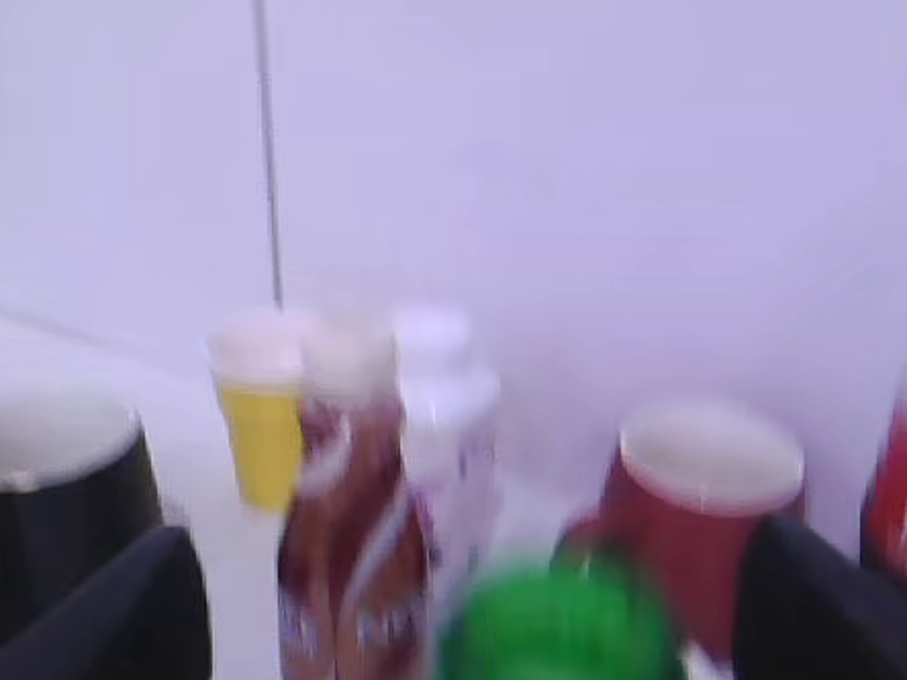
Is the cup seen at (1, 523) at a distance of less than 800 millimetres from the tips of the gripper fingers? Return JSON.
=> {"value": true}
